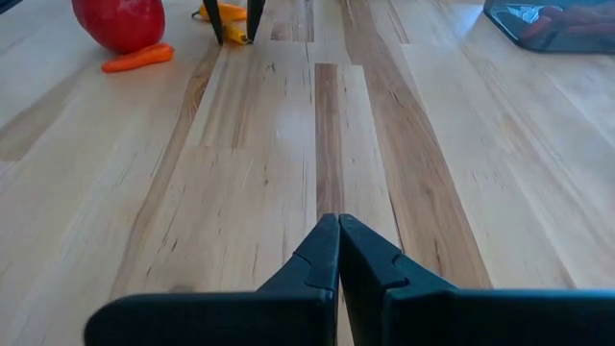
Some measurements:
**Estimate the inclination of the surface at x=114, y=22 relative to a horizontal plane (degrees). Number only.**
80

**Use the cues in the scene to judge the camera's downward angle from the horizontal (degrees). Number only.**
49

